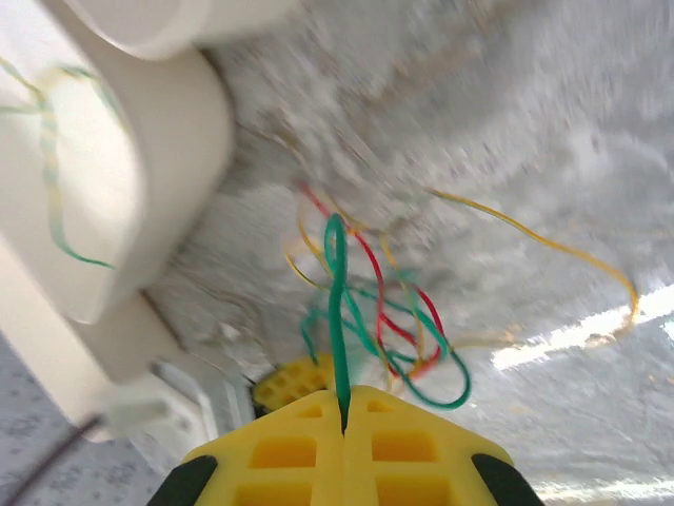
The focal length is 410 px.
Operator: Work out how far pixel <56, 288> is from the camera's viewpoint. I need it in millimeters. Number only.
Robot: 350
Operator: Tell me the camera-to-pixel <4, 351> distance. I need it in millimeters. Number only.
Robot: 742
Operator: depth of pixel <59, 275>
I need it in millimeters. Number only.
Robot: 356
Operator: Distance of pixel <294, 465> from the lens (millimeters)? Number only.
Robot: 73
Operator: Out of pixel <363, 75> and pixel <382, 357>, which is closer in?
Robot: pixel <363, 75>
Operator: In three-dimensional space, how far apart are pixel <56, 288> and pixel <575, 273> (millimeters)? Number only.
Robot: 387
